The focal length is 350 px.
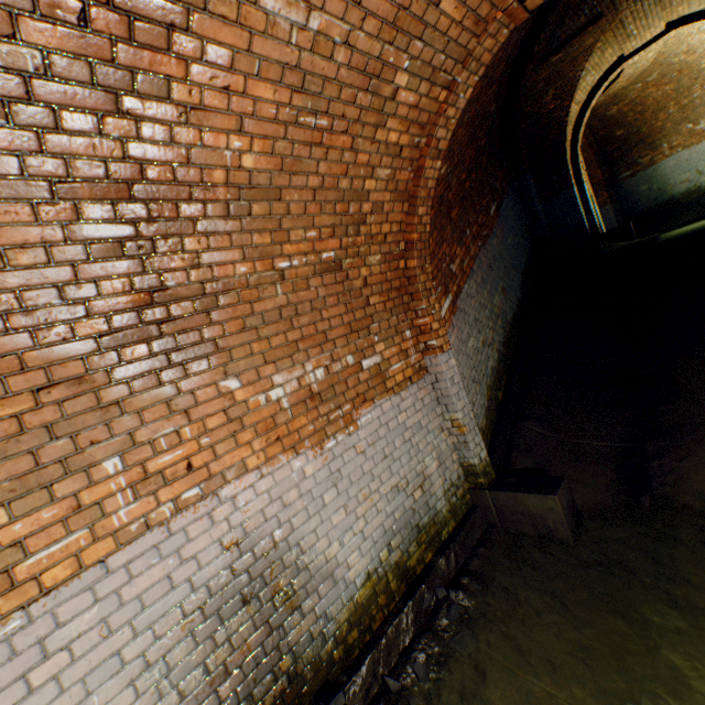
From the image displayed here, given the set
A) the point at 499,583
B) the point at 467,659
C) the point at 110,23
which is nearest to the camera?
the point at 110,23

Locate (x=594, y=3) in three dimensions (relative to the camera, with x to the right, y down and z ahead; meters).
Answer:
(4.70, -6.78, 6.86)

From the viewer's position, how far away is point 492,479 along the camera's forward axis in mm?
3988

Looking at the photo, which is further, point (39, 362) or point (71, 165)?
point (39, 362)

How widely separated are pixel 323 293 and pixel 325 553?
2.05 metres

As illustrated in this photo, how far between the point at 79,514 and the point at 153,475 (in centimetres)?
36

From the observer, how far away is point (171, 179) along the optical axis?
1894mm

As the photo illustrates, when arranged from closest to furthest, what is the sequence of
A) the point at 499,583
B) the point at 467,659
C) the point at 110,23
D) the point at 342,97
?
the point at 110,23
the point at 342,97
the point at 467,659
the point at 499,583

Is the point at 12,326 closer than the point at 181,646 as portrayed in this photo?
Yes

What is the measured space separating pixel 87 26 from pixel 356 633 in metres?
3.84

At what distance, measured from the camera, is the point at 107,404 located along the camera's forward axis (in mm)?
1907

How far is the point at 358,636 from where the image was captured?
2.72 meters

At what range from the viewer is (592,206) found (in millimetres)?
10664

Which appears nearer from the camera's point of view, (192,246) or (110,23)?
(110,23)

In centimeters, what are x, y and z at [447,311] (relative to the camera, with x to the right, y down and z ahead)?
(121, -52, 447)

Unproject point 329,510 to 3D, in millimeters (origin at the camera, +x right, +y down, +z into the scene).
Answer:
(-178, 1245, 2775)

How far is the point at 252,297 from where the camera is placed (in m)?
2.50

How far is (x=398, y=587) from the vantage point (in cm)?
307

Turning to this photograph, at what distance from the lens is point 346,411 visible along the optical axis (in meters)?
3.07

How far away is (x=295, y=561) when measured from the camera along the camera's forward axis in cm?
251

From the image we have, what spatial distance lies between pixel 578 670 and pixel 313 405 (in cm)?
272

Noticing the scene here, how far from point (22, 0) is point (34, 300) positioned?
1124 mm

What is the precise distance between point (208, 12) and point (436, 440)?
3.69 meters
